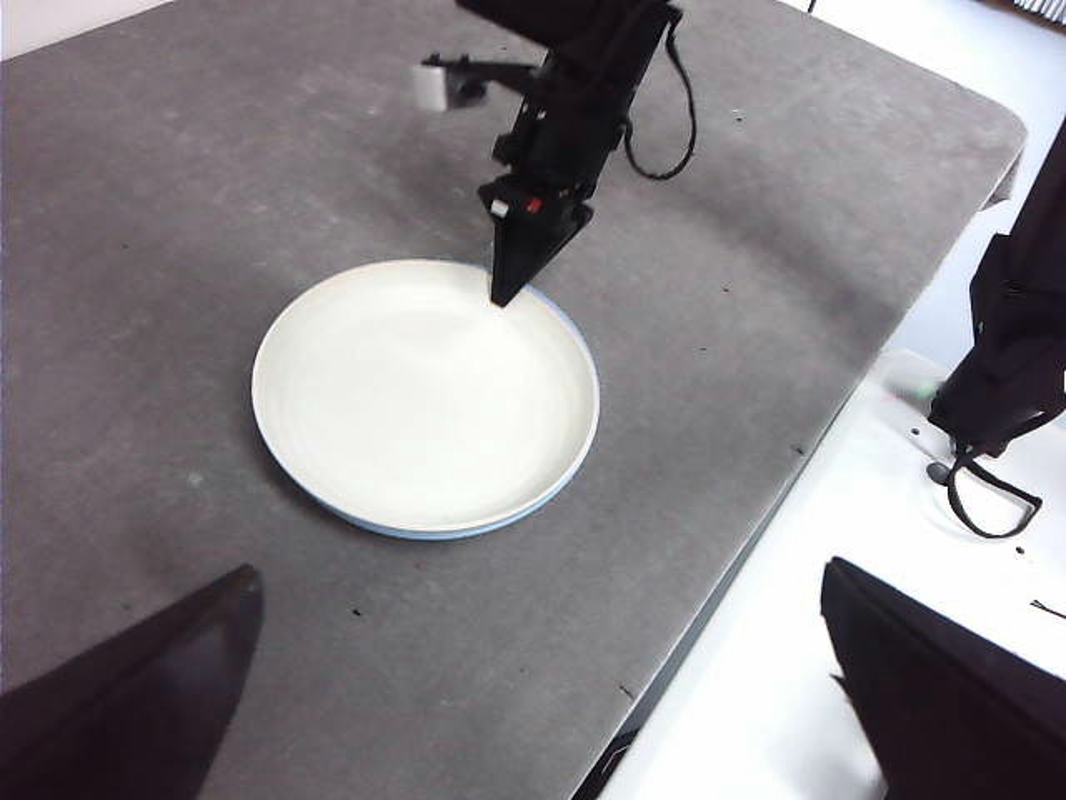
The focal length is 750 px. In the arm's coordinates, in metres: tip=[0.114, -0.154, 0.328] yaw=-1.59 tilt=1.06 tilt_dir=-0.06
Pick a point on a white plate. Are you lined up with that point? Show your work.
White plate: pixel (418, 402)
Where the gripper would land if lowered straight down: below the picture
Error right in the picture ≈ -0.065 m
Error up in the picture ≈ 0.273 m
Picture right, in the arm's axes = (cos(yaw), sin(yaw)) = (cos(-1.59), sin(-1.59)) = (-0.019, -1.000)
Picture up, in the arm's axes = (-sin(yaw), cos(yaw)) = (1.000, -0.019)
Move = error right * picture right + error up * picture up = -0.065 * (-0.019, -1.000) + 0.273 * (1.000, -0.019) = (0.274, 0.060) m
New position = tip + move = (0.114, -0.154) + (0.274, 0.060) = (0.388, -0.094) m
Distance to move = sqrt(0.274^2 + 0.060^2) = 0.280 m
Lined up (within 0.02 m)? 0.280 >= 0.02, so no
